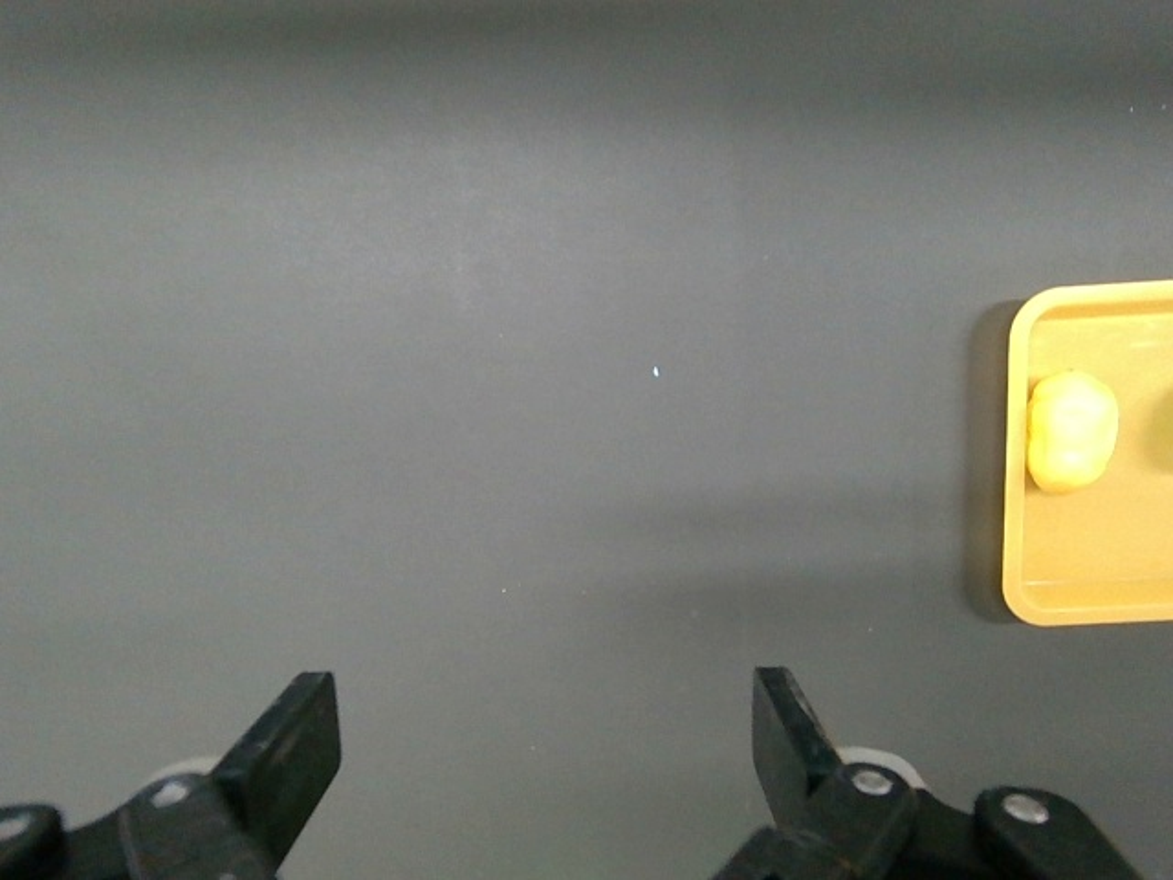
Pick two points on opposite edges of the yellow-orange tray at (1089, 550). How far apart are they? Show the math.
Physical size ≈ 26.1 cm
Opposite edges: (1087, 286), (1087, 622)
Size in the image = 622 − 286 = 336 px
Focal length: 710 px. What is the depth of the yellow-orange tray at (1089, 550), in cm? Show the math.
Distance = focal length × physical size ÷ size in the image = 710 × 26.1 ÷ 336 = 55.2 cm
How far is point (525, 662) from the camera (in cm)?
60.8
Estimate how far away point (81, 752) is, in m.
0.634
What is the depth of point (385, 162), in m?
0.546
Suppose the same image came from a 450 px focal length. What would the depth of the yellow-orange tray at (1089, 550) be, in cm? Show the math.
Distance = focal length × physical size ÷ size in the image = 450 × 26.1 ÷ 336 = 35.0 cm
